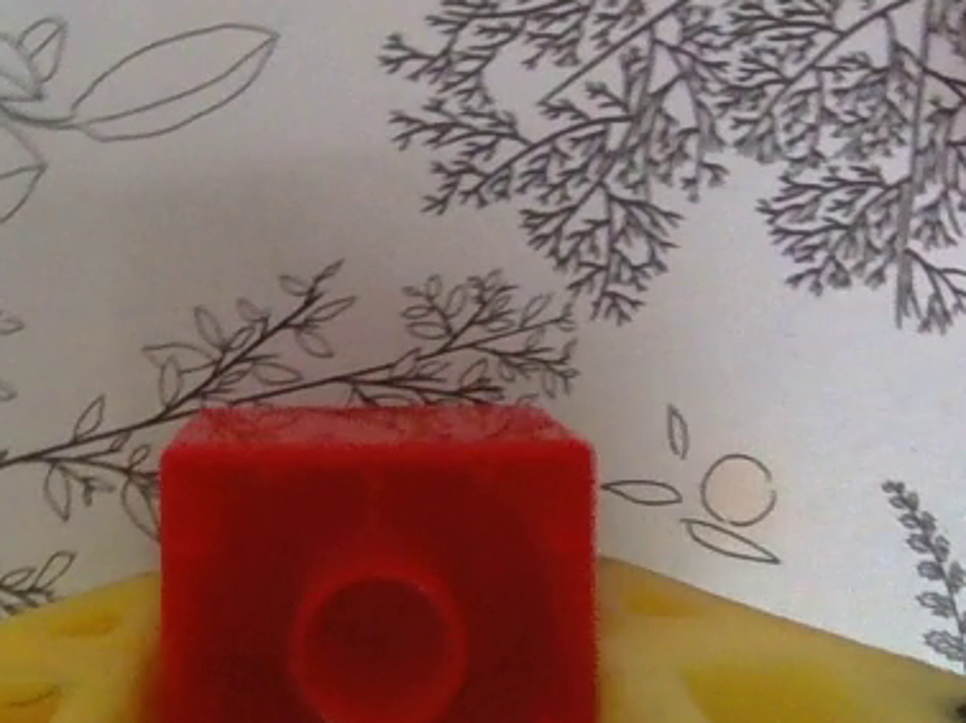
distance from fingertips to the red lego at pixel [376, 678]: 2 cm
